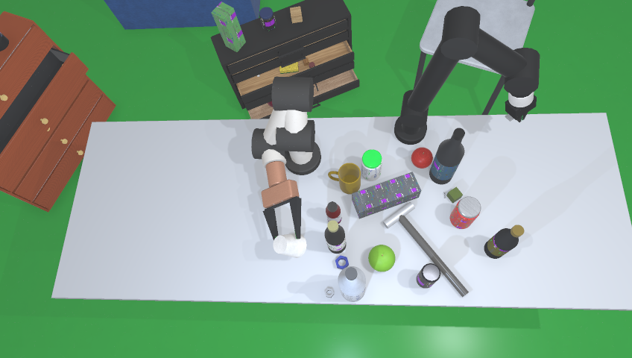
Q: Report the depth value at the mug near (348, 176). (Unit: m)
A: 1.53 m
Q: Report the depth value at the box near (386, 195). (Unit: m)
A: 1.42 m
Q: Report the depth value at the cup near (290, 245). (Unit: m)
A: 1.33 m
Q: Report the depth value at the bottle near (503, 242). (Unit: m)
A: 1.25 m
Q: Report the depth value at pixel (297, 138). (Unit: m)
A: 1.36 m
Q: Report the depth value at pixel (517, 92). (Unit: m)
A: 1.20 m
